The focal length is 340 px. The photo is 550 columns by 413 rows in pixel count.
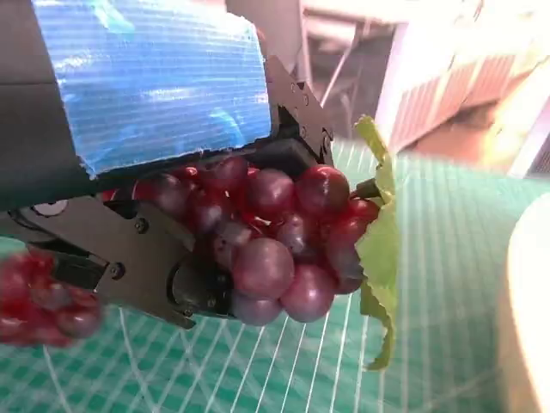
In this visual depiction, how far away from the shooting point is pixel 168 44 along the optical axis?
0.208ft

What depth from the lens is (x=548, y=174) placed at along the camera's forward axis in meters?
1.440

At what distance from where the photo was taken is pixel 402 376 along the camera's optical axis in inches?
6.16

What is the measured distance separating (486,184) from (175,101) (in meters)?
0.313

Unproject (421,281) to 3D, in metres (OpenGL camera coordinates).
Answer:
(0.089, -0.044, -0.203)

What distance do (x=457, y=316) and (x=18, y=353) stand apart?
0.728 feet

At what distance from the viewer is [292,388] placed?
0.487 ft

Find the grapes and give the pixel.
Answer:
[279, 237]

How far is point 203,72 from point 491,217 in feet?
0.873

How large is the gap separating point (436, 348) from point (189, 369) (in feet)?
0.402

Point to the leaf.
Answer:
(377, 249)

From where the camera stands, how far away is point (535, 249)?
0.532ft

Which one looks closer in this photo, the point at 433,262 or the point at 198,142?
the point at 198,142

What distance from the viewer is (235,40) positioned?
7.5 centimetres

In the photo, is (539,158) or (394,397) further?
(539,158)

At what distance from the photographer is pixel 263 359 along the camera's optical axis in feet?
0.520

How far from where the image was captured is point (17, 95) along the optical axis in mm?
49

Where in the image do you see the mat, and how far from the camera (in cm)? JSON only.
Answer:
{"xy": [429, 258], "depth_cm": 21.8}

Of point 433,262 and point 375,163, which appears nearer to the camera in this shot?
point 433,262

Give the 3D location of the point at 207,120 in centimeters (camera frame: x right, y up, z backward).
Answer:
(-1.4, 1.9, -7.1)
